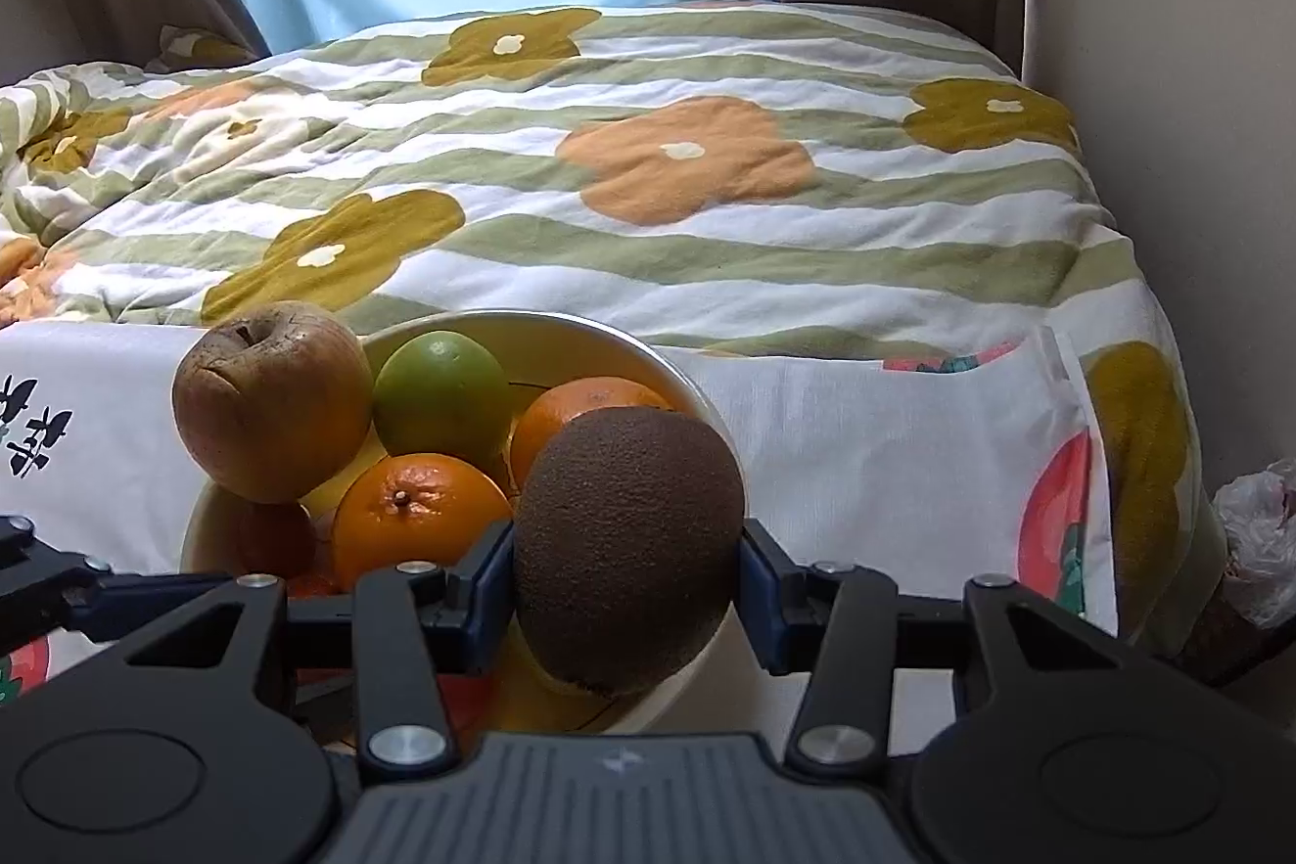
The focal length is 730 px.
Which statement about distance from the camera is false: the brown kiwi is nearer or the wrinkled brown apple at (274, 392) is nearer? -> The wrinkled brown apple is nearer.
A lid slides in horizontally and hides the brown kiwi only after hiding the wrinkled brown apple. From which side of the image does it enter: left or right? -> Left.
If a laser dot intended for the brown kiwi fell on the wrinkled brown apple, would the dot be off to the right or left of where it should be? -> Left.
